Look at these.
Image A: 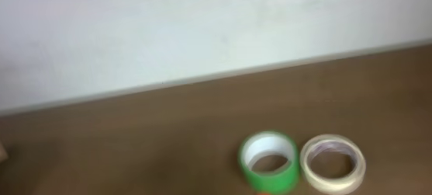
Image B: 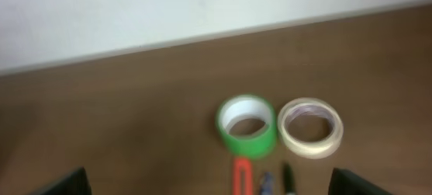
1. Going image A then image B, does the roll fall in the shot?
no
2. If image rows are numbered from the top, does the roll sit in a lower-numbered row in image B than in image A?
yes
